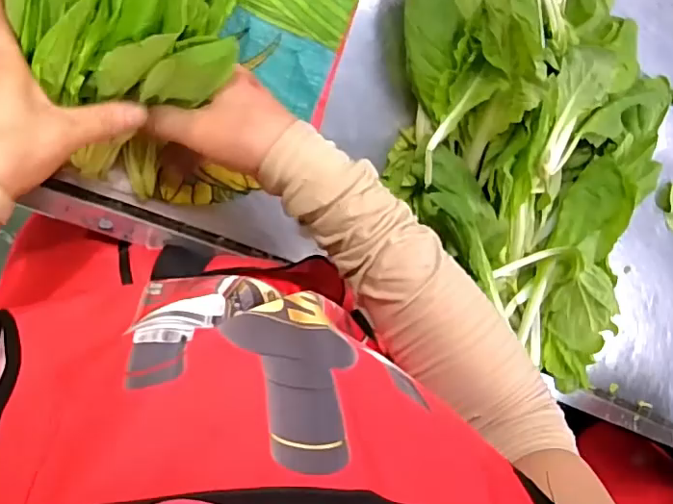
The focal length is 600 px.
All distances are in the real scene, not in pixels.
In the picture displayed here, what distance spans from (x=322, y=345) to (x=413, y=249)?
124mm

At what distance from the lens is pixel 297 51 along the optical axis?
44.0 centimetres

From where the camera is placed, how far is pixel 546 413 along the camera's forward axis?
33.0 cm

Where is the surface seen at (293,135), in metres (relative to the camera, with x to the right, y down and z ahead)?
(-0.023, -0.065, 0.334)

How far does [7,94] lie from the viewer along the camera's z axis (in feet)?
0.93

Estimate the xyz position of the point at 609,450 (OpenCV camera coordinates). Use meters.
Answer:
(0.531, 0.331, 0.969)

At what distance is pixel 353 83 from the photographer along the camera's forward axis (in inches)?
18.34

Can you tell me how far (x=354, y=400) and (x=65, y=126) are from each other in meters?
0.22

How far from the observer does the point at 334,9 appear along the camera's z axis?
439 mm

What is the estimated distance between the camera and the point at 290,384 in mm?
202

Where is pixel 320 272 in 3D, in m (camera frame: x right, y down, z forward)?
(-0.011, 0.015, 0.430)

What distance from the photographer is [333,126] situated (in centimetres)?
46.4

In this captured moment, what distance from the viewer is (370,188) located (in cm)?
34.3

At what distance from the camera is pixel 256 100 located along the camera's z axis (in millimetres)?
339
